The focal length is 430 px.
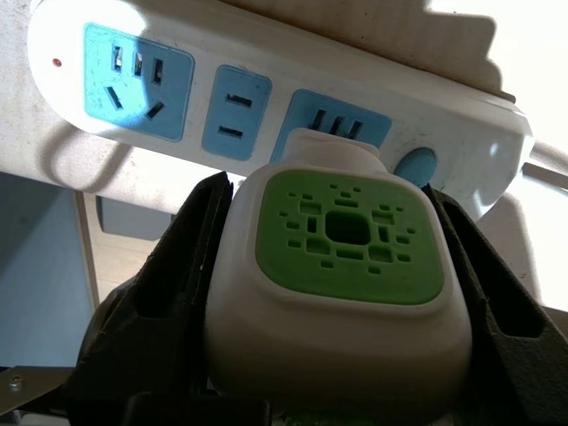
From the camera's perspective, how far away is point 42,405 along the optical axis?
1.108ft

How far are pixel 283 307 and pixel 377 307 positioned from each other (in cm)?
1.7

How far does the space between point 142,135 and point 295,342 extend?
0.112 meters

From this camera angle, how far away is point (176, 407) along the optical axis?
6.1cm

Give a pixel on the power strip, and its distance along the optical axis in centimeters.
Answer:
[272, 96], 15.0 centimeters

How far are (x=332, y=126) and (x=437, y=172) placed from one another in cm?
4.5

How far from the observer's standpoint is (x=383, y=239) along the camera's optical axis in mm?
91

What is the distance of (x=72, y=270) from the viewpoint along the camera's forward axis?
1.275m

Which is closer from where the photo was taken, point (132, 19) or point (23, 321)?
point (132, 19)

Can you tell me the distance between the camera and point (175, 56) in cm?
14.4

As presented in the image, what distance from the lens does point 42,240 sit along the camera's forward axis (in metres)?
1.170

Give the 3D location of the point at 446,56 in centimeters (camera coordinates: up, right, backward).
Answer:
(5.8, 6.0, -15.8)

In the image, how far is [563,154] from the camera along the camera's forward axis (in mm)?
183

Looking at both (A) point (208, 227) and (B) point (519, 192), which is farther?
(B) point (519, 192)

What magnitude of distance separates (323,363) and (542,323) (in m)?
0.043

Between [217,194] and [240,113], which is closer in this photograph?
[217,194]

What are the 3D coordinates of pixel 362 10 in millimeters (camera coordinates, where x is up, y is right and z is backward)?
(70, 27, -149)

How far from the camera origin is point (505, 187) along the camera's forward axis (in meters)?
0.166
